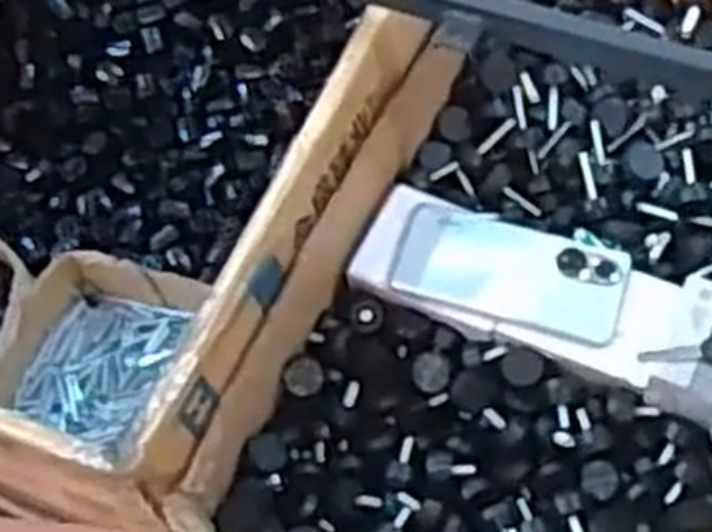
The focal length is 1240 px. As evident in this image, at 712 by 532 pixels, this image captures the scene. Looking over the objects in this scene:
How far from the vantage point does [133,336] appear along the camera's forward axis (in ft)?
2.999

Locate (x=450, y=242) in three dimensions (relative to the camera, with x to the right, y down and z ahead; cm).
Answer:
(6.8, -1.7, 89.5)

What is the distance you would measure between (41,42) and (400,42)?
31.4 cm

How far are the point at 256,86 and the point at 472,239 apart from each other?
0.231m

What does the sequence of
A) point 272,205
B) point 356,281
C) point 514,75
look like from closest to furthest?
1. point 272,205
2. point 356,281
3. point 514,75

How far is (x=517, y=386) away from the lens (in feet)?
2.767

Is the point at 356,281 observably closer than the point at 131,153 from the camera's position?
Yes

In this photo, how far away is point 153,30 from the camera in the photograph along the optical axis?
1019 millimetres

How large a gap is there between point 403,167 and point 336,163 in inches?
4.11

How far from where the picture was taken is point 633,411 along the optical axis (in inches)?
32.41

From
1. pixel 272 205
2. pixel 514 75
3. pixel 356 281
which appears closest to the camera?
pixel 272 205

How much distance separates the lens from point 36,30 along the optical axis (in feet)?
3.327

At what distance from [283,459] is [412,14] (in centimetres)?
31.7

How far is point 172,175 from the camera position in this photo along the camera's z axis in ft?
3.154

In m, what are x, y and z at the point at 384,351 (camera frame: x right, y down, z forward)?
(0.020, 0.060, 0.869)

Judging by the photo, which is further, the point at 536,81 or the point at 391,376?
the point at 536,81

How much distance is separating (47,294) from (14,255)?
3.8 cm

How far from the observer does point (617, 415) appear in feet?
2.704

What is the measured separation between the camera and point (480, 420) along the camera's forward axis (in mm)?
841

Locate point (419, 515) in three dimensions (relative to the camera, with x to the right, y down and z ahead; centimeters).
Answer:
(4.2, 16.4, 81.7)

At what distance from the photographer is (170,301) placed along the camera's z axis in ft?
2.904

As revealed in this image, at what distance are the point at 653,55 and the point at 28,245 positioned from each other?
0.475 metres

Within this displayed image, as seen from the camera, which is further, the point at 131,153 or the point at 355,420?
the point at 131,153
